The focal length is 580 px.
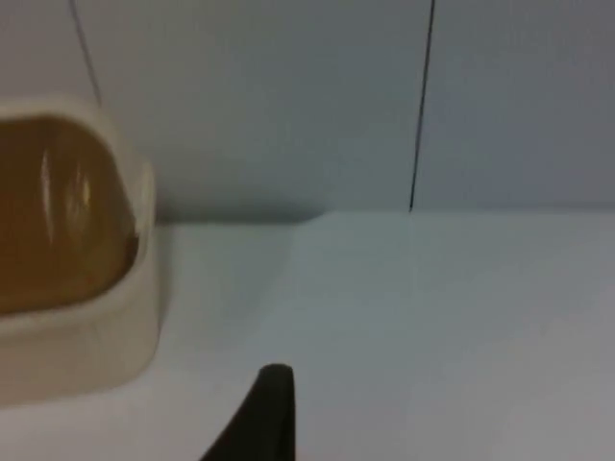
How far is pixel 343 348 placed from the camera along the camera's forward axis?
25.58 inches

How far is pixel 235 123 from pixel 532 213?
1.381 ft

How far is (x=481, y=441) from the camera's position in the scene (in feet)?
1.841

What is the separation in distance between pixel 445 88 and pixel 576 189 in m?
0.240

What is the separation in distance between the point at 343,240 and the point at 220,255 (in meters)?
0.165

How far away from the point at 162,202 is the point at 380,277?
1.093 ft

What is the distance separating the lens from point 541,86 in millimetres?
687

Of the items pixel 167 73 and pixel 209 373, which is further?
pixel 167 73

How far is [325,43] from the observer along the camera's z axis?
0.666 meters

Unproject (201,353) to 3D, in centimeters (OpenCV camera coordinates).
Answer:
(-11.7, 11.9, 65.2)

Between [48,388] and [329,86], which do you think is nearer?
[48,388]

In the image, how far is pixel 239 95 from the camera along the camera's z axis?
71.7cm

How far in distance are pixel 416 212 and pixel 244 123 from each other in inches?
10.59

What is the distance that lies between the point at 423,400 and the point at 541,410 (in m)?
0.114

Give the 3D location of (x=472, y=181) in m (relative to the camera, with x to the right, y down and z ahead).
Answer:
(0.221, -0.087, 0.785)

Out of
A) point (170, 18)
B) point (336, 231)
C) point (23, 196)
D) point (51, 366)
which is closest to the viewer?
point (23, 196)

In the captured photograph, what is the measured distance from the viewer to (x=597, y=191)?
785 mm

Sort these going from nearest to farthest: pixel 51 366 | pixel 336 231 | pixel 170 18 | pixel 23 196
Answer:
pixel 23 196 < pixel 51 366 < pixel 170 18 < pixel 336 231

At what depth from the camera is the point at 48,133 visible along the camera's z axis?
538 millimetres

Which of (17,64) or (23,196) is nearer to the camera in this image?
(23,196)

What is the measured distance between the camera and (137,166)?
0.653m

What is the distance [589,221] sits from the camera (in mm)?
794

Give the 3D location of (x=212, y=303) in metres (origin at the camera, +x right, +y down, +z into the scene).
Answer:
(-0.113, 0.068, 0.708)
